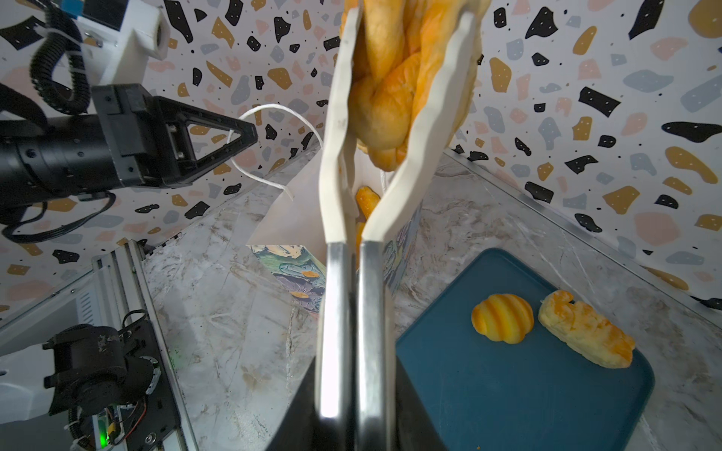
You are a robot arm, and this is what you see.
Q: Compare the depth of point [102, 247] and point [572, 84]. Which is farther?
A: point [102, 247]
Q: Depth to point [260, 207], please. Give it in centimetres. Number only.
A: 61.0
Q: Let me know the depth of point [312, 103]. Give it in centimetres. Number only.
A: 69.8
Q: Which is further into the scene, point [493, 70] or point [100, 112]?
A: point [493, 70]
